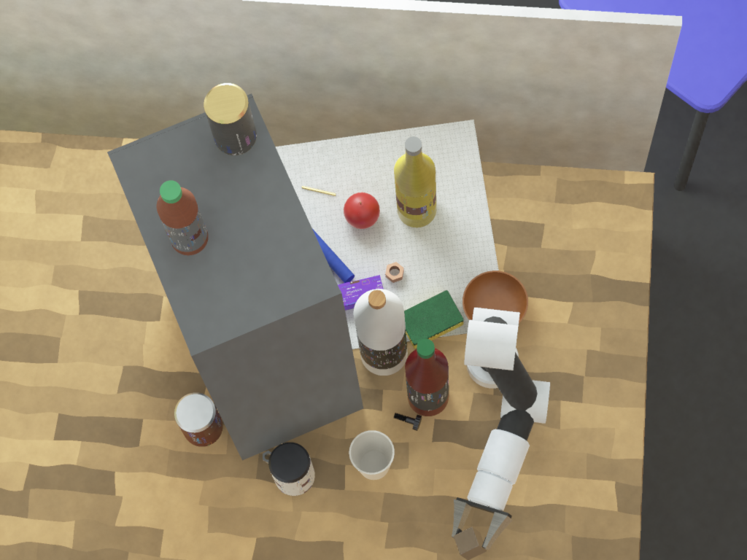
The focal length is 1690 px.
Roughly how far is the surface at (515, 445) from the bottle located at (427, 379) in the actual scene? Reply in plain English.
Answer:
Straight-line distance, the surface at (515, 445) to the bottle located at (427, 379): 0.19 meters.
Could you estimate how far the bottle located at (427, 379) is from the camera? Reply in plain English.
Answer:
The bottle located at (427, 379) appears at a camera distance of 2.92 meters.
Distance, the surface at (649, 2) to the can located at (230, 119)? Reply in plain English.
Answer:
A string stretched from the surface at (649, 2) to the can located at (230, 119) would measure 1.49 meters.
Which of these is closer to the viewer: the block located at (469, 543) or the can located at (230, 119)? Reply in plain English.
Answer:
Of the block located at (469, 543) and the can located at (230, 119), the lower depth value goes to the can.
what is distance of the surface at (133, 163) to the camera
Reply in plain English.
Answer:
The range from the camera to the surface at (133, 163) is 2.61 meters.
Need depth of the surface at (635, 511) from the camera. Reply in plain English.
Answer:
From the viewpoint of this photo, the surface at (635, 511) is 3.03 meters away.
